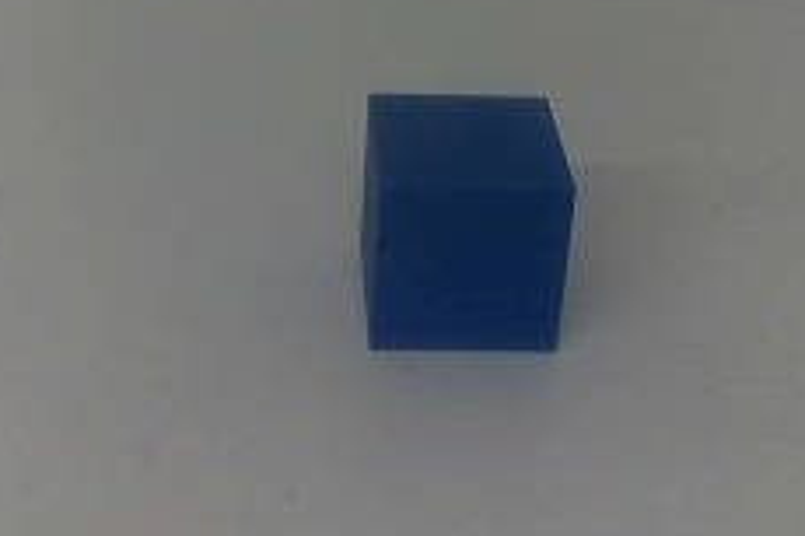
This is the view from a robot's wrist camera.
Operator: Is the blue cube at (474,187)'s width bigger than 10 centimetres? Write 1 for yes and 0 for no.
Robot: 0
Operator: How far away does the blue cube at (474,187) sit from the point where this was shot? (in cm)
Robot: Around 38.8 centimetres.
